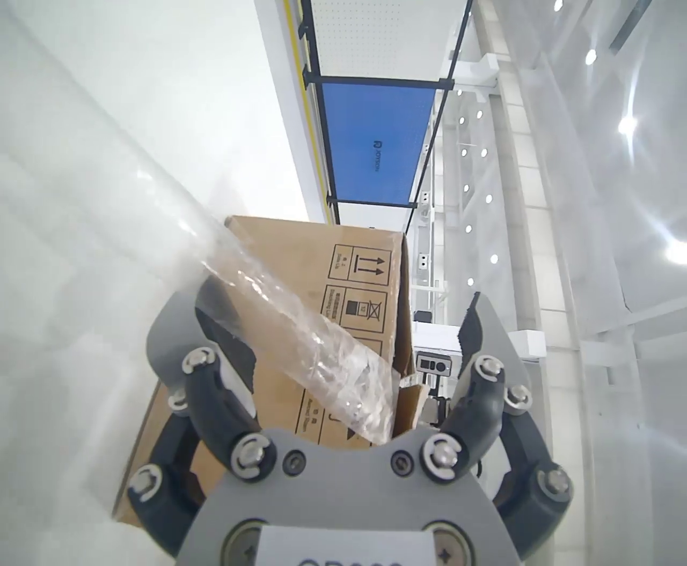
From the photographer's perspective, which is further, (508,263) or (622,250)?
(508,263)

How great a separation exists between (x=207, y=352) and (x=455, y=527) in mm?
80

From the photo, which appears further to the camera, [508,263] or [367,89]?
[508,263]

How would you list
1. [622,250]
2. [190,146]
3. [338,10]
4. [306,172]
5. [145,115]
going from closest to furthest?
[145,115] → [190,146] → [338,10] → [306,172] → [622,250]

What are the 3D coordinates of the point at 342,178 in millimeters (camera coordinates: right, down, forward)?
(-90, -1149, 2818)

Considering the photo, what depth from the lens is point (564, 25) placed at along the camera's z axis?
4936 millimetres

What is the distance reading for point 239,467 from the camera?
0.187 feet

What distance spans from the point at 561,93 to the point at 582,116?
976 millimetres

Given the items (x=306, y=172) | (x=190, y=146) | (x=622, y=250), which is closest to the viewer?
(x=190, y=146)

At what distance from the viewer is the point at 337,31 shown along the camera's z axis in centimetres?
162.3

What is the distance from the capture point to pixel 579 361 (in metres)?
4.45

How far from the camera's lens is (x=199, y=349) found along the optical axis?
8.1 cm

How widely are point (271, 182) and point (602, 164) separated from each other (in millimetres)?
6623

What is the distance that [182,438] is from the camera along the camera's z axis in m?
0.07

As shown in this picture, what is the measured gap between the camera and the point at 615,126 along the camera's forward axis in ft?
13.52

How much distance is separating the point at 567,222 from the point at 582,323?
6.830 ft

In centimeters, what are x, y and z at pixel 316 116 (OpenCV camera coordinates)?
(-29.8, -147.5, 222.5)

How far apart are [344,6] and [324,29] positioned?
0.19 meters

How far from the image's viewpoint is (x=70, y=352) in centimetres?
11.8

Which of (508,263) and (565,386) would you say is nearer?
(565,386)

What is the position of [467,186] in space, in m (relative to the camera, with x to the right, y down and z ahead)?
(3.355, -2.766, 7.322)

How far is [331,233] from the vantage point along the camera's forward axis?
223mm

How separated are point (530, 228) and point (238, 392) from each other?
6628 mm
